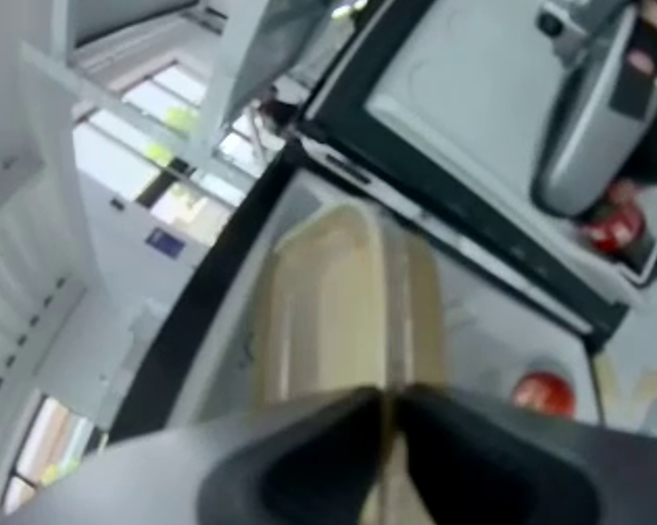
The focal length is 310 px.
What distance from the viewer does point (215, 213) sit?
13.736 feet

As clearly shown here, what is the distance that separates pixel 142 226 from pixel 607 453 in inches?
172.08

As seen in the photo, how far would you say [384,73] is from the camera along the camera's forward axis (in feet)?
0.670

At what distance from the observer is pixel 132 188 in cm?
374.2

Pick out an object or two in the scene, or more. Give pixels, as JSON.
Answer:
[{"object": "container", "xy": [345, 305]}]

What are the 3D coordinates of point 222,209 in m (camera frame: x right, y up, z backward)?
(-1.466, 0.707, -4.271)

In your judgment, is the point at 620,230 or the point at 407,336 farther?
the point at 620,230

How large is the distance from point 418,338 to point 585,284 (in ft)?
0.925

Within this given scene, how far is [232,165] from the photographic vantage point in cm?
68.6

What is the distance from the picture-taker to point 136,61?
3.762m

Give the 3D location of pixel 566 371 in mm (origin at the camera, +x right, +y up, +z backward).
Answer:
(298, -150, -328)

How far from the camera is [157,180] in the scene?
154.24 inches

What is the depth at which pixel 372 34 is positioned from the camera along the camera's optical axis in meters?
0.190

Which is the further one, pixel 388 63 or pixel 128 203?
pixel 128 203

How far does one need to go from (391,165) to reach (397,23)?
0.109m

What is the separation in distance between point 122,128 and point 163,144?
14.308 ft

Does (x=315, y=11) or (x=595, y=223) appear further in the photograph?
(x=315, y=11)

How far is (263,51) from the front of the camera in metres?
0.559
